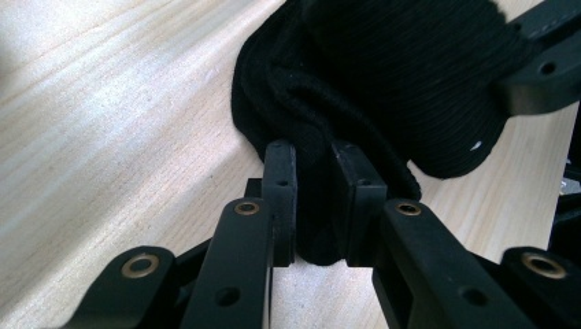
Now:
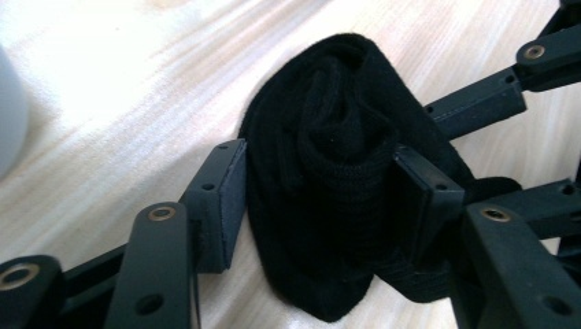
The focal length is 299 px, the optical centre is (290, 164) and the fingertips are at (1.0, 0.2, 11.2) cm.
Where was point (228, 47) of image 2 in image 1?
[200, 4]
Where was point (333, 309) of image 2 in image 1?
[322, 255]
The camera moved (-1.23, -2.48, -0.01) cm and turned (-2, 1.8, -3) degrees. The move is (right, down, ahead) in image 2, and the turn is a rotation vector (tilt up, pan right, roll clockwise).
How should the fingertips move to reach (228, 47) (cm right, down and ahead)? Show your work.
In image 1: (200, 4)
Lens distortion: small
Without the rotation = (200, 4) rotated by (2, -1.8, 3) degrees = (197, -16)
Shift in y = -16 - 47 = -63 px
Pixels from centre = -16 - 164 = -180 px
Depth = (focal length · move down - pixels from centre · move ahead) / shift = (299 · (-2.48) - (-180) · (-0.01)) / (-63) = (-741.52 - 1.8) / (-63) = -743.32 / (-63) = 11.8 cm
Right of the camera = (x - centre x) · depth / focal length = (228 - 290) · 11.8 / 299 = -2.4 cm
Down from the camera = (y - centre y) · depth / focal length = (47 - 164) · 11.8 / 299 = -4.6 cm
Offset = (right, down, depth) - fingertips = (-2.4, -4.6, 11.8) - (1.0, 0.2, 11.2) = (-3.4, -4.8, 0.6) cm
Between the fingers? no
